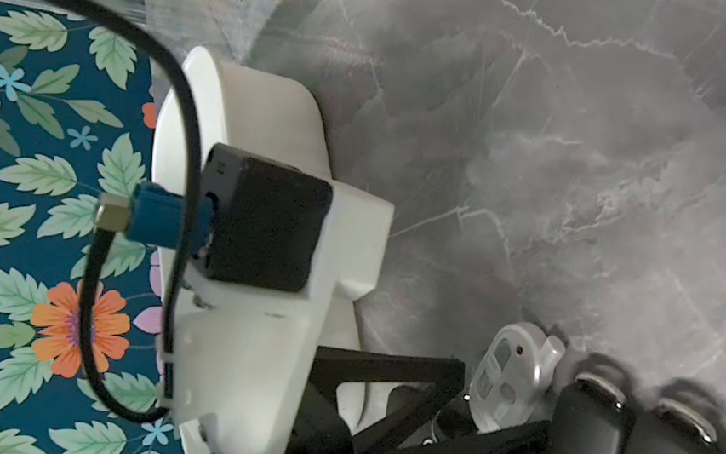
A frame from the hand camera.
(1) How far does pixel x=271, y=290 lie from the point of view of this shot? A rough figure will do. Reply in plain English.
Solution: 7 inches from the camera.
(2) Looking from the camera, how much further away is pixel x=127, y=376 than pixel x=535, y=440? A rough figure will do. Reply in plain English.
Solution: About 23 inches further away.
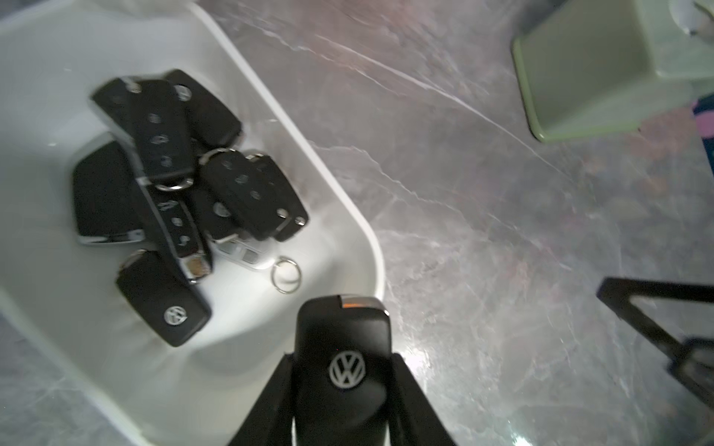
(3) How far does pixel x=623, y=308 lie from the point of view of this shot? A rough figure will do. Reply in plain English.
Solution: 6 inches from the camera.
